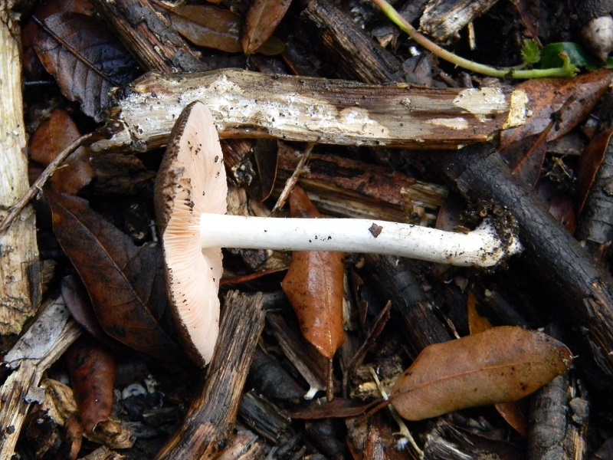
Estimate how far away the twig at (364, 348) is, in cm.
47.2
